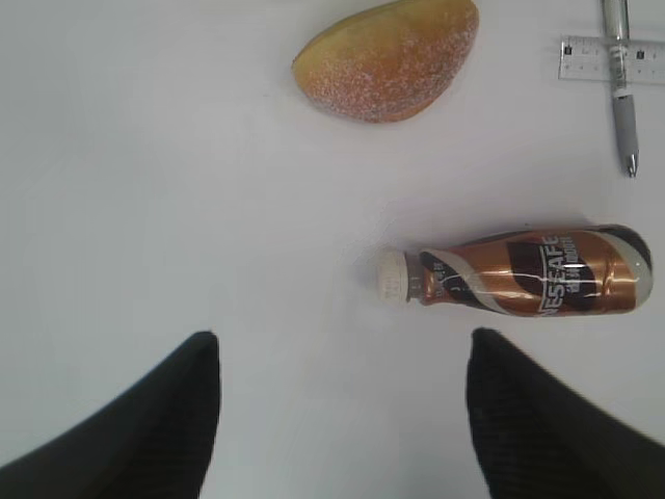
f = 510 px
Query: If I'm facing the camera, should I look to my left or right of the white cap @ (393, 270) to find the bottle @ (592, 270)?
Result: Left
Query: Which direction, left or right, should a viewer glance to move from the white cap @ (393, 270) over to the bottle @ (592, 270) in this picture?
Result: Right
